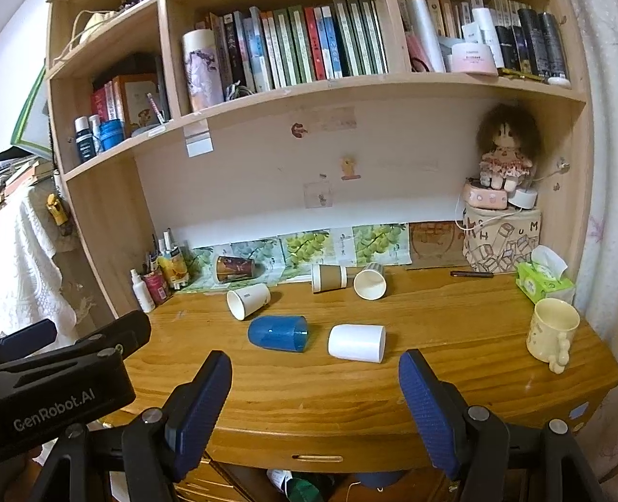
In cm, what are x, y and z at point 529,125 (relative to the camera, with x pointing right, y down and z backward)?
(52.8, -32.3, -51.7)

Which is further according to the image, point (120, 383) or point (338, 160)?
point (338, 160)

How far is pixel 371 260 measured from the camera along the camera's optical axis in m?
0.827

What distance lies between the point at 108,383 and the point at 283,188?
732 mm

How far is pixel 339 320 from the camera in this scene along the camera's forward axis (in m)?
0.592

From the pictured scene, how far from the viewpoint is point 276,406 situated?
0.409 meters

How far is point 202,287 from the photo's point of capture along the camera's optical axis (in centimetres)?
84.5

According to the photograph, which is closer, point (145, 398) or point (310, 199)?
point (145, 398)

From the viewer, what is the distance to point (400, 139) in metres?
0.683

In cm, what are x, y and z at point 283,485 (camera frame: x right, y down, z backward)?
(-7.9, 67.5, -64.9)

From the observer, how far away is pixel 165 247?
0.812 m

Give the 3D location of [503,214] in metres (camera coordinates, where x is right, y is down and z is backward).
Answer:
(0.448, -0.095, -0.570)

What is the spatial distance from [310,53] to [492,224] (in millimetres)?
550

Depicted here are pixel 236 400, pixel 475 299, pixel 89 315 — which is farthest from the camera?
pixel 89 315

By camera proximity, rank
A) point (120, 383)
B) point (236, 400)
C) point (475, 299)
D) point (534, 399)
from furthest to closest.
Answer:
point (475, 299) > point (236, 400) > point (534, 399) > point (120, 383)

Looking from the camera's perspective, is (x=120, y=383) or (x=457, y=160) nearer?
(x=120, y=383)

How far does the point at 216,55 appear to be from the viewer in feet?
1.439

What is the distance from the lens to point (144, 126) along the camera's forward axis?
25.90 inches

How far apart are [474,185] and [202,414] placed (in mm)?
745

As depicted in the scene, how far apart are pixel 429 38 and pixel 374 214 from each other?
483 mm

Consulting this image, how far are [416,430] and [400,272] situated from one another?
457mm

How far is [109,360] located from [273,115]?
0.731 metres

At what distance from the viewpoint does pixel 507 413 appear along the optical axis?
0.302 metres
